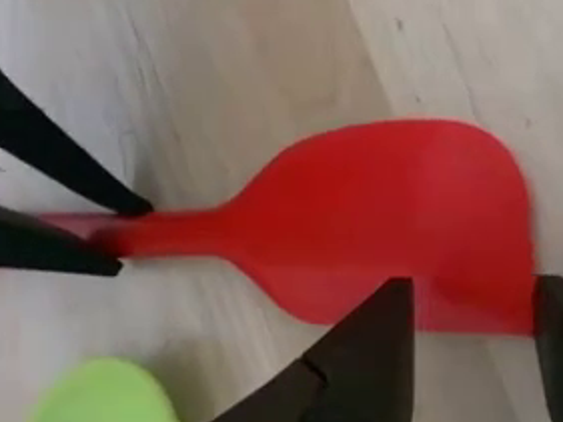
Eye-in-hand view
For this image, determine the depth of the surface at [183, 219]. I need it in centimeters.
It's roughly 15.2cm from the lens.

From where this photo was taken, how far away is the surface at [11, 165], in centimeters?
About 19.3cm.

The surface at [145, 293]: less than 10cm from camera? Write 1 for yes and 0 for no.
0

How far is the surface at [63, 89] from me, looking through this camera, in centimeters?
Maybe 18.4cm.

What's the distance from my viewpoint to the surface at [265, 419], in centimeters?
It's 6.3cm away.

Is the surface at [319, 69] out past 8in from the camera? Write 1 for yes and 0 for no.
0

